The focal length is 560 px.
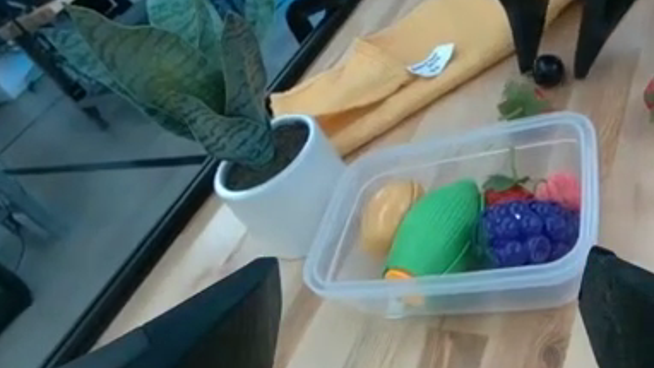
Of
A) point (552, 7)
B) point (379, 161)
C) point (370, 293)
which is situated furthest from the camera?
point (552, 7)

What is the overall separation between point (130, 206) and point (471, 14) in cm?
260.9

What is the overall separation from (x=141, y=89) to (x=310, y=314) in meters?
0.187

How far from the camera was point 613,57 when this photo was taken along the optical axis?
1.373ft

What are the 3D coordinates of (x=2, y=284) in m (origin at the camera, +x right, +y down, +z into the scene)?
(-1.479, 0.463, 2.664)

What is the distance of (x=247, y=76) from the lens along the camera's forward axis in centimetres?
37.6

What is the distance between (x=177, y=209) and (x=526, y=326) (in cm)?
39.7

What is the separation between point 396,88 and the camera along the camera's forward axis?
1.773 feet

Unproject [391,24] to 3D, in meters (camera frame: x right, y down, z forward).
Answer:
(0.080, -0.196, 0.680)

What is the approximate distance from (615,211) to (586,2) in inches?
6.48

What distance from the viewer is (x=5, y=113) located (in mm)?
5202

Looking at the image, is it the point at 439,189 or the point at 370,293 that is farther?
the point at 439,189

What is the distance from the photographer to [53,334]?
236.1cm

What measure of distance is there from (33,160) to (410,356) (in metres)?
4.711

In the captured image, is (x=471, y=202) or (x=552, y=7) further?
(x=552, y=7)

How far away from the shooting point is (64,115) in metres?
4.933

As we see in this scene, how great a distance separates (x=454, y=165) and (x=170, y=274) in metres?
0.299

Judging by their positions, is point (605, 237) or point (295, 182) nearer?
point (605, 237)

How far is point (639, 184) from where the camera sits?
1.061 ft

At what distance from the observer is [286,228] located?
1.403ft

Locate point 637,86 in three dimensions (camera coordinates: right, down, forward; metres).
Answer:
(0.225, -0.071, 0.382)

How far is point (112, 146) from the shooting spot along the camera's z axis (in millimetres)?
3721

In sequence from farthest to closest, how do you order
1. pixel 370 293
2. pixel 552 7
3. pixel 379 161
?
pixel 552 7, pixel 379 161, pixel 370 293
